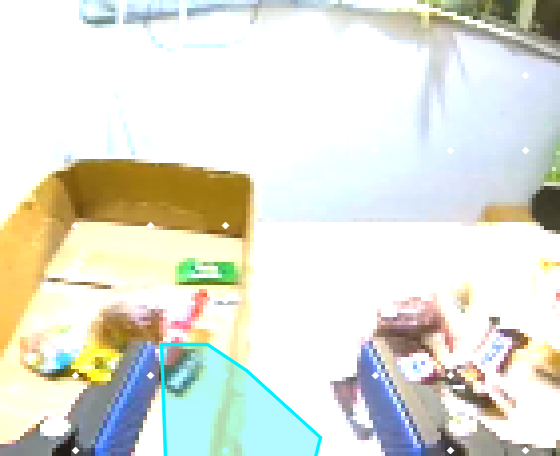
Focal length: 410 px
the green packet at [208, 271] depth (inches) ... 12
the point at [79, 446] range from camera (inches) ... 3
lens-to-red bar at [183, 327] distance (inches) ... 9
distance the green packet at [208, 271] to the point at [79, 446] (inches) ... 9
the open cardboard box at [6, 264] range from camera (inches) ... 9
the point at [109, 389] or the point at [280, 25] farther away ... point at [280, 25]
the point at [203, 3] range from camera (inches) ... 23
